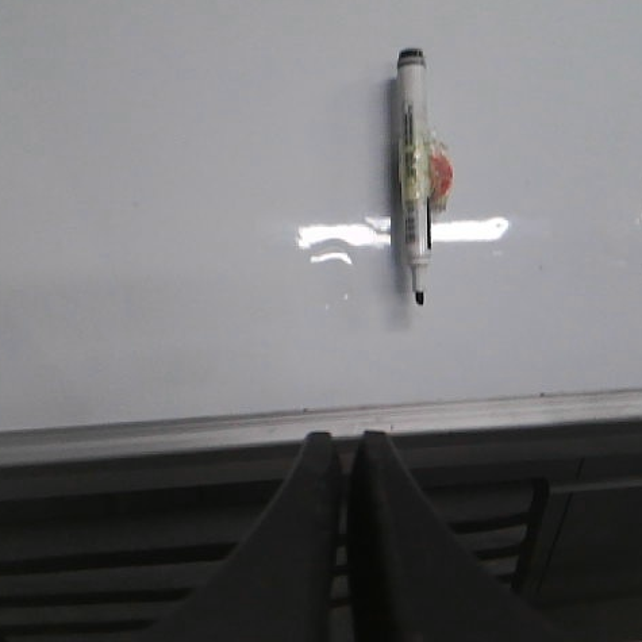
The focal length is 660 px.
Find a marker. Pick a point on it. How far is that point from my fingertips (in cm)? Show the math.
Where the fingertips would meet: at (345, 480), depth ≈ 11.6 cm
Marker: at (415, 135), depth ≈ 35.1 cm
Forward = object depth - fingertip depth = 35.1 - 11.6 = 23.5 cm
Right of the fingertips ≈ 3.6 cm
Down from the fingertips ≈ -11.5 cm
Total distance = √(forward² + right² + down²) = √(23.5² + 3.6² + (-11.5)²) = 26.4 cm
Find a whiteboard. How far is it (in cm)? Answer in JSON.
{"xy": [156, 196], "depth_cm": 35.7}
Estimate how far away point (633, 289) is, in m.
0.393
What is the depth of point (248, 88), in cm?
36.2
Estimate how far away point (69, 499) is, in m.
0.420
